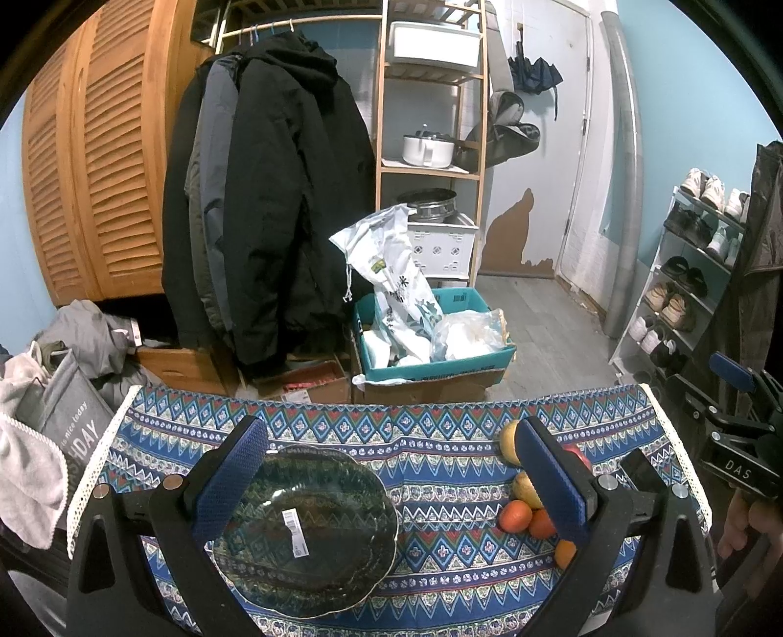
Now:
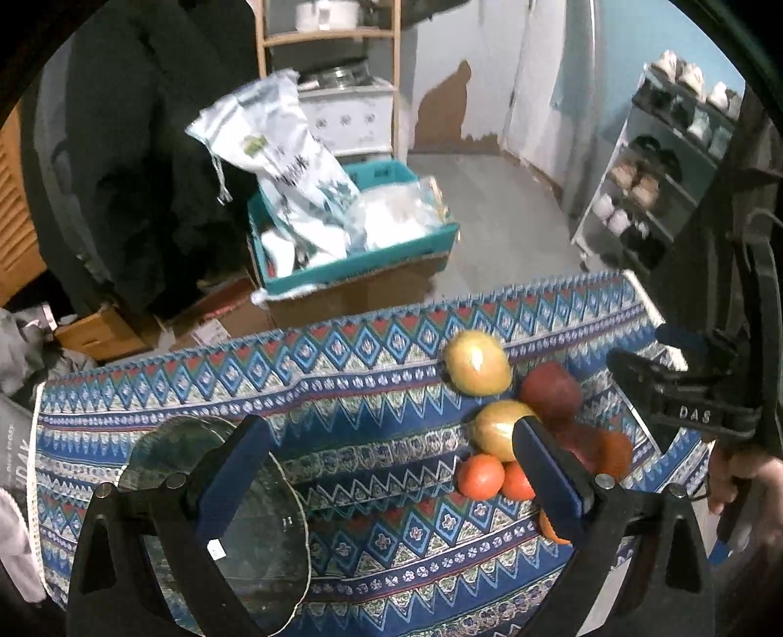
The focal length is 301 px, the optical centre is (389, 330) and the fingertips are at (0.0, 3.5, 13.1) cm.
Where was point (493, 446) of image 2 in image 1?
[526, 494]
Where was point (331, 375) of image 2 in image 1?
[422, 439]
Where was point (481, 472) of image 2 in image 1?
[515, 511]
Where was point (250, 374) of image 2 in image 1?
[359, 431]
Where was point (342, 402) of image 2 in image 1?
[427, 457]
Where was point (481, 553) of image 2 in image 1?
[509, 573]
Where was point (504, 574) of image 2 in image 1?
[525, 591]
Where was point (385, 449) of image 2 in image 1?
[453, 491]
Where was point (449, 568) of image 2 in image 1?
[485, 580]
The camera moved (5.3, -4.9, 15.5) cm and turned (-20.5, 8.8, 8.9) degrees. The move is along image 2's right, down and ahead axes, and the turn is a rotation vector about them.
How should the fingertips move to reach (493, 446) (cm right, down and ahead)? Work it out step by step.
In image 1: (526, 494)
Lens distortion: too large to triangulate
Estimated depth ≈ 25.6 cm
Right of the camera ≈ 9.8 cm
Down from the camera ≈ 10.8 cm
Offset = (right, down, depth) − fingertips = (9.8, 10.8, 25.6) − (0.0, 3.5, 13.1) = (9.8, 7.3, 12.5) cm
Between the fingers? no
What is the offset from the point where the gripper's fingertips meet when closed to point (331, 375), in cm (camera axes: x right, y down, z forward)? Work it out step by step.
In image 1: (422, 439)
Lens distortion: too large to triangulate
Estimated depth ≈ 30.8 cm
Right of the camera ≈ -6.1 cm
Down from the camera ≈ 4.7 cm
Offset = (right, down, depth) − fingertips = (-6.1, 4.7, 30.8) − (0.0, 3.5, 13.1) = (-6.1, 1.2, 17.7) cm
Between the fingers? no
